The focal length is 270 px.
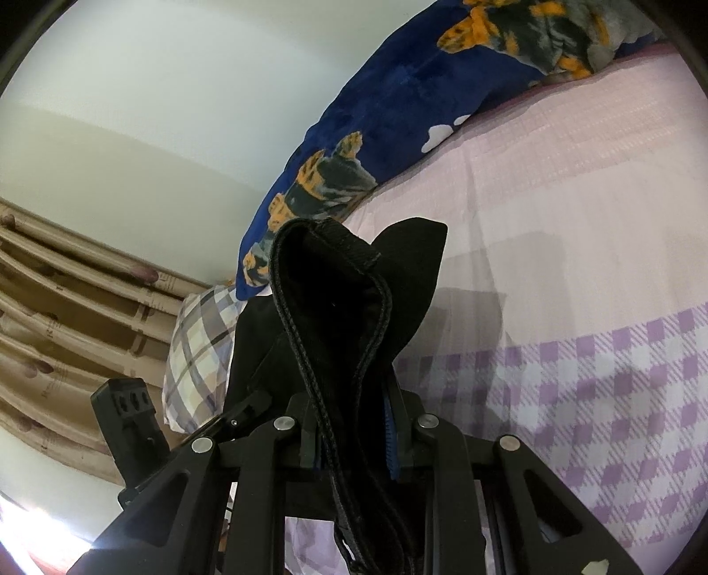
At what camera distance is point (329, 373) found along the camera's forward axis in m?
0.09

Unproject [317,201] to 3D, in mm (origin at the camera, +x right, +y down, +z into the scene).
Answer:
(-51, -135, 361)

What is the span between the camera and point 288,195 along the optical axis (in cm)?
38.0

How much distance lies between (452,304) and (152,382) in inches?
46.17

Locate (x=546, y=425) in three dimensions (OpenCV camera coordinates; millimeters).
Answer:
(115, 75, 119)

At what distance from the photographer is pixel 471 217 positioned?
21.4cm

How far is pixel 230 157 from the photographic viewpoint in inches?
18.57

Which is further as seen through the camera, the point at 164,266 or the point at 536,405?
the point at 164,266

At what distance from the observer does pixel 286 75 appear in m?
0.31

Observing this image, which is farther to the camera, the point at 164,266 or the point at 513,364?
the point at 164,266

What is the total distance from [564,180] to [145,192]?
2.812ft

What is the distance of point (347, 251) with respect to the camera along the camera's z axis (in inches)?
3.88

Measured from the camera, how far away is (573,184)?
0.459ft

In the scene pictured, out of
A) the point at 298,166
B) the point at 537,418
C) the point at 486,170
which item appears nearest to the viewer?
the point at 537,418

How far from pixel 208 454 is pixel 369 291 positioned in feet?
0.26

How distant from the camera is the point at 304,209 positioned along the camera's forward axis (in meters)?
0.38

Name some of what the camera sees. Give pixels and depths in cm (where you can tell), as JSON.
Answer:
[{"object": "pants", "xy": [336, 319]}, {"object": "plaid pillow", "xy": [199, 354], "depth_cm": 70.1}]

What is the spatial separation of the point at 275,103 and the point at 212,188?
29.4 cm
